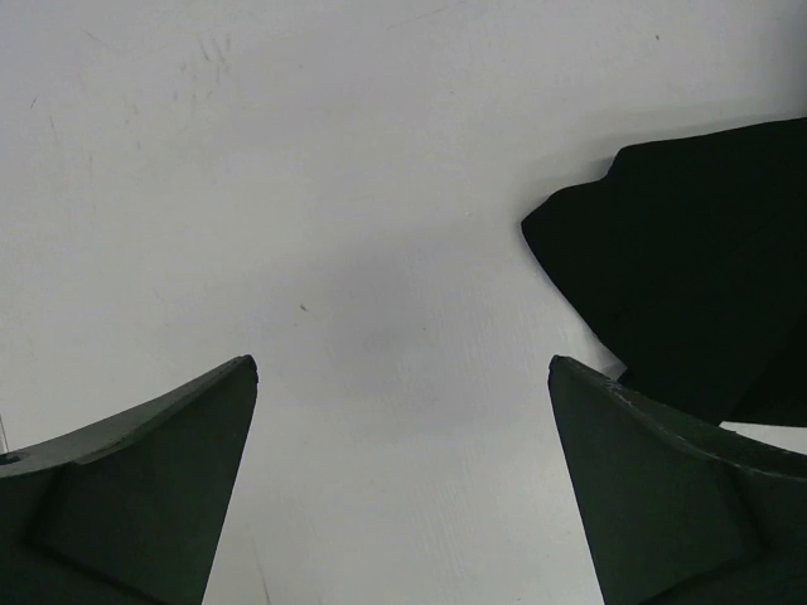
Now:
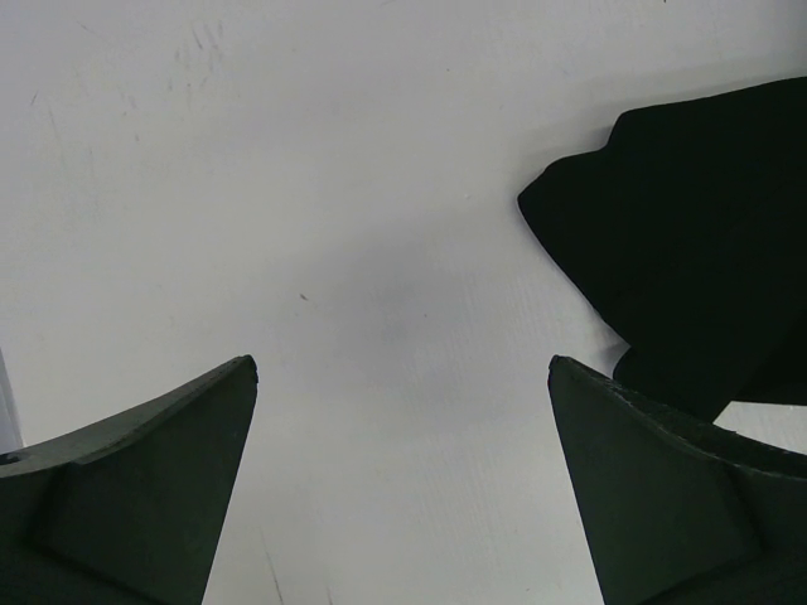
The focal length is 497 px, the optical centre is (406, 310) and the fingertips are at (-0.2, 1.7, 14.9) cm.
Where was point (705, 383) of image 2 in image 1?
[698, 404]
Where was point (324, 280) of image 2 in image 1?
[324, 291]
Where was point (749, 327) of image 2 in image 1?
[740, 351]
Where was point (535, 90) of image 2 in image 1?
[538, 120]
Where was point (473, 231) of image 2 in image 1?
[475, 251]
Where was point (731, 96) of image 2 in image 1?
[722, 135]
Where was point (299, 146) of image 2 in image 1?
[302, 159]
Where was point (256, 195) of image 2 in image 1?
[256, 205]
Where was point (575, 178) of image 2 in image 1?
[577, 205]
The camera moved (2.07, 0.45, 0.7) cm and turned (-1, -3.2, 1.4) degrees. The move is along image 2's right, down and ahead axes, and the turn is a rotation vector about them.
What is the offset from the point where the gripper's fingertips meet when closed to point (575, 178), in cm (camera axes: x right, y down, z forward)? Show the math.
In image 1: (577, 205)
Lens distortion: small
With the camera's turn undone = (577, 205) rotated by (1, 3.2, -1.4) degrees = (607, 189)
Parallax in x = 607 - 575 = 32 px
Pixels from centre = 607 - 406 = 201 px
Depth = (focal length * move right - pixels from centre * move ahead) / parallax = (497 * 2.07 - 201 * 0.7) / 32 = (1028.79 - 140.7) / 32 = 888.09 / 32 = 27.8 cm
Right of the camera: about 9.6 cm
Down from the camera: about -7.5 cm
From the fingertips = (right, down, depth) - fingertips = (9.6, -7.5, 27.8) - (-0.2, 1.7, 14.9) = (9.8, -9.2, 12.9) cm
Between the fingers? no
